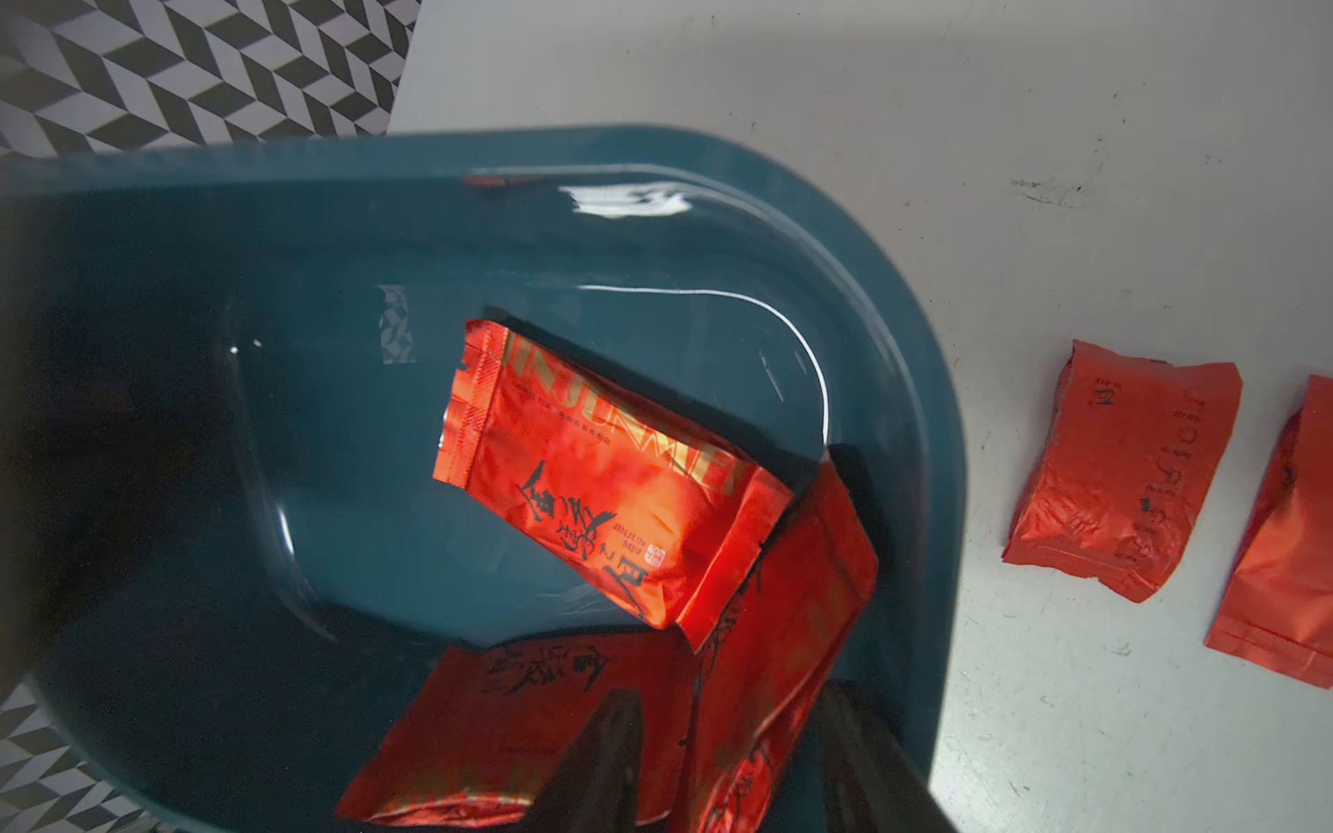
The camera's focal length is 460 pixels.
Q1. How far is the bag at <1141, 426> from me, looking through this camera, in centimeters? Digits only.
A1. 18.7

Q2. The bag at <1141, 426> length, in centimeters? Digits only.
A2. 8.9

